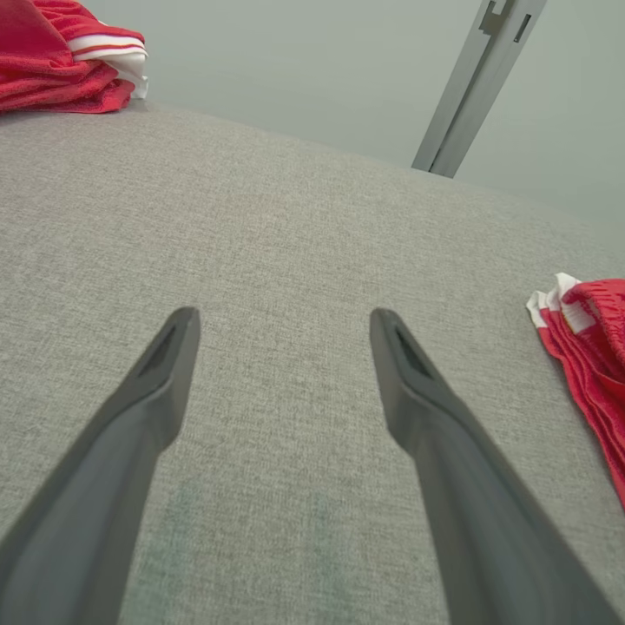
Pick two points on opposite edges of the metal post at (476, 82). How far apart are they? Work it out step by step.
Actual span ≈ 7.7 cm
Edges: (452, 70), (498, 93)
Span in pixels = √((498 − 452)² + (93 − 70)²) = 51 px
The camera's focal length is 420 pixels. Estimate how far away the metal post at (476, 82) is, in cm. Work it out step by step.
Depth = focal length × actual span ÷ span in pixels = 420 × 7.7 ÷ 51 = 63.4 cm
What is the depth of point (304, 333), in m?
0.202
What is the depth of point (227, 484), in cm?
14.9
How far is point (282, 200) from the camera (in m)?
0.285
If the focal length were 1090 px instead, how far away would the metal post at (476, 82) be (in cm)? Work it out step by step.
Depth = focal length × actual span ÷ span in pixels = 1090 × 7.7 ÷ 51 = 164.6 cm
